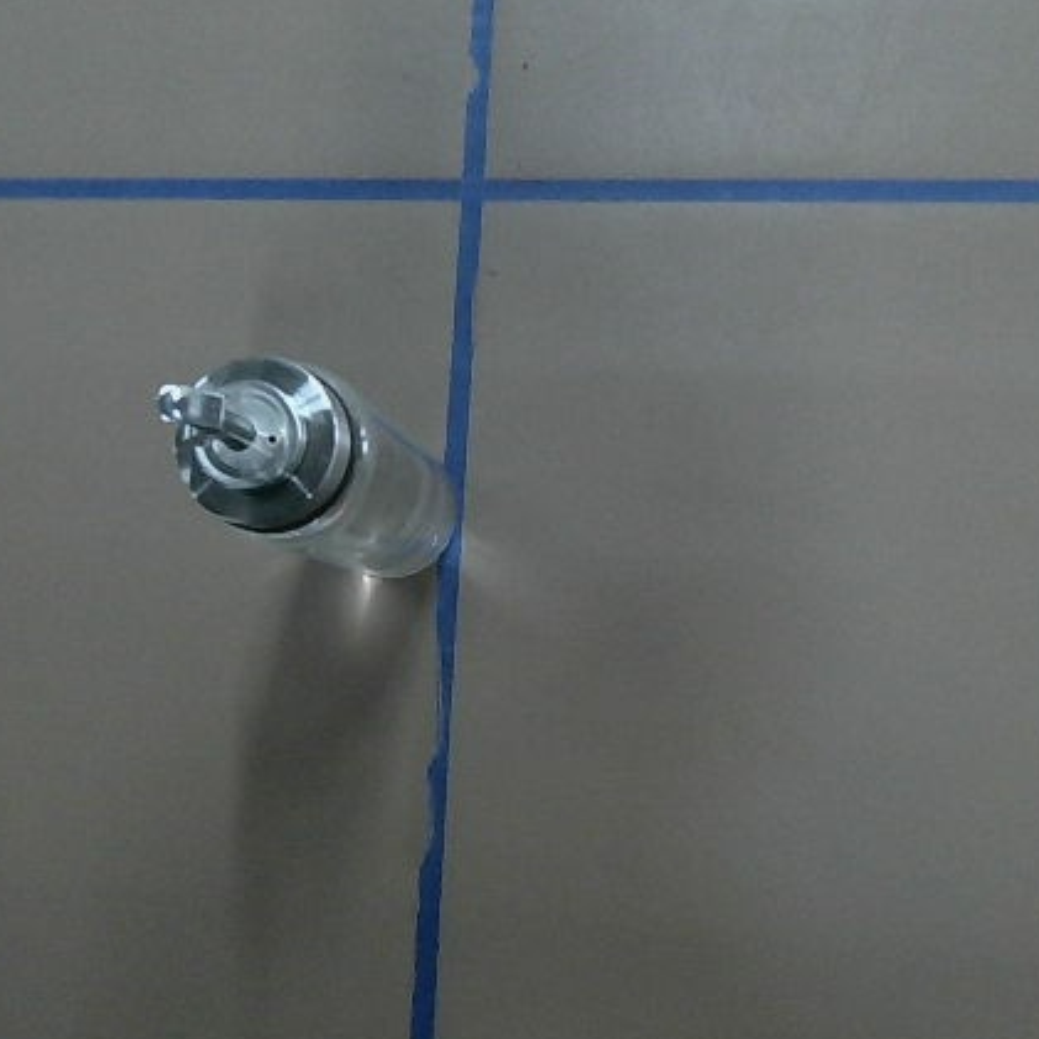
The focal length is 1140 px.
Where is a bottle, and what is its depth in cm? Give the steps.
Pixel: (287, 455)
Endpoints: (271, 541), (341, 380)
Apparent span = sqrt((341 - 271)^2 + (541 - 380)^2) = 176 px
Actual span ≈ 5.4 cm
Distance = focal length * actual span / apparent span = 1140 * 5.4 / 176 = 35.0 cm
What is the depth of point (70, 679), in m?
0.51
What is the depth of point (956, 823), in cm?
46.3
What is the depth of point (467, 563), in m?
0.49
